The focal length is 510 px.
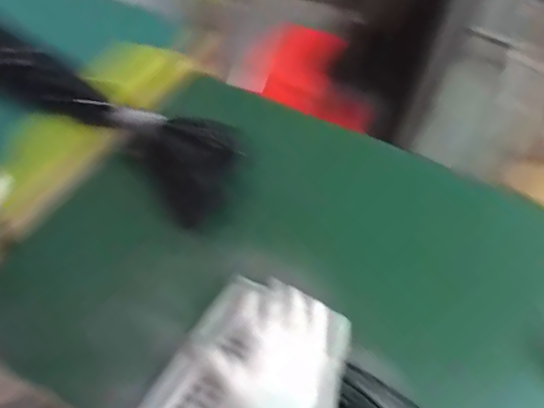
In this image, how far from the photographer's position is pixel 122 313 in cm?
60.6

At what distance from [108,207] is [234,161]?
0.533 ft

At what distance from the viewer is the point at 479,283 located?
25.52 inches

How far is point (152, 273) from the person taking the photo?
61.7cm

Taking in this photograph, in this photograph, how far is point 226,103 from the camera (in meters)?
0.65

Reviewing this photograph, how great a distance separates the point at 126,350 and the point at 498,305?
1.476 ft

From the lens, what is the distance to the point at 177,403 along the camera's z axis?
1.536 feet

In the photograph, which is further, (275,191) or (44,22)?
(44,22)

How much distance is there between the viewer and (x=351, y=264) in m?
0.68

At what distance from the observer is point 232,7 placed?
6.051 ft

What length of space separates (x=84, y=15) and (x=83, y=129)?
19.76 inches

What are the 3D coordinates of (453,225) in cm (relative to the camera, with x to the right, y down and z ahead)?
(22.5, 2.7, 66.1)

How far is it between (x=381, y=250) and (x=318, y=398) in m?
0.25

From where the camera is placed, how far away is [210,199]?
62.6cm

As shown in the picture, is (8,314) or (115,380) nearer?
(8,314)

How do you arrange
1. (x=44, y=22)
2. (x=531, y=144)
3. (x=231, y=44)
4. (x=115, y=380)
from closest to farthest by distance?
(x=115, y=380) < (x=44, y=22) < (x=531, y=144) < (x=231, y=44)

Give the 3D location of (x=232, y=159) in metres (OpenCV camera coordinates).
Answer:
(-0.049, -0.056, 0.628)

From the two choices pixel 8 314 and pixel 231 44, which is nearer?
pixel 8 314

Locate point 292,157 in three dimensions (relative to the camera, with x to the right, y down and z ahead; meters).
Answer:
(0.024, -0.059, 0.641)

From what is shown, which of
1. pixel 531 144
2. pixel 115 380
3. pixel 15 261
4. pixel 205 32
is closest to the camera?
pixel 15 261

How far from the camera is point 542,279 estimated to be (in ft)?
2.04

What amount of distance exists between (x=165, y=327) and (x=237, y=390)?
0.603 ft

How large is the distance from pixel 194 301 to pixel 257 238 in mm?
113
